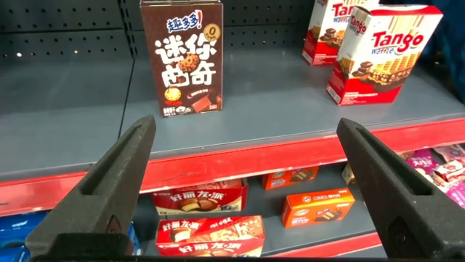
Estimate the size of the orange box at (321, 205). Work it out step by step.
Physical span: about 15.6 cm
Opposite edges: (282, 212), (354, 201)
Span in pixels = sqrt((354 - 282)^2 + (212 - 201)^2) = 73 px
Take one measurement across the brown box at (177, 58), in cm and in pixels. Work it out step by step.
Physical span: about 7.8 cm
Opposite edges: (150, 58), (222, 58)
Span in pixels = 222 - 150 = 72 px
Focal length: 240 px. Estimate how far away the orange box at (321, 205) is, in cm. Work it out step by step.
Depth = focal length * physical span / span in pixels = 240 * 15.6 / 73 = 51.3 cm
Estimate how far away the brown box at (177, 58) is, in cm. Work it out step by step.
Depth = focal length * physical span / span in pixels = 240 * 7.8 / 72 = 26.0 cm
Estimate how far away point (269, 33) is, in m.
0.453
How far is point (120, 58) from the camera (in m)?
0.447
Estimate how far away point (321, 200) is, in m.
0.513
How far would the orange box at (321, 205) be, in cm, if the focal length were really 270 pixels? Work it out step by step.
Depth = focal length * physical span / span in pixels = 270 * 15.6 / 73 = 57.7 cm
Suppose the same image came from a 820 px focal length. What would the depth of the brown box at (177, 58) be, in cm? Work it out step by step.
Depth = focal length * physical span / span in pixels = 820 * 7.8 / 72 = 88.8 cm
